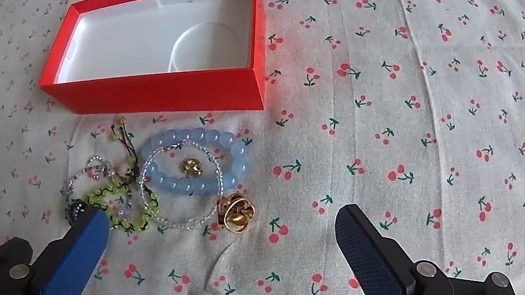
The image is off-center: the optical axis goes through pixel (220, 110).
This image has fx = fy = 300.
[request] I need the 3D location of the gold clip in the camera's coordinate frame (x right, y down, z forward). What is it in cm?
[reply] (0.9, 5.8, 19.5)
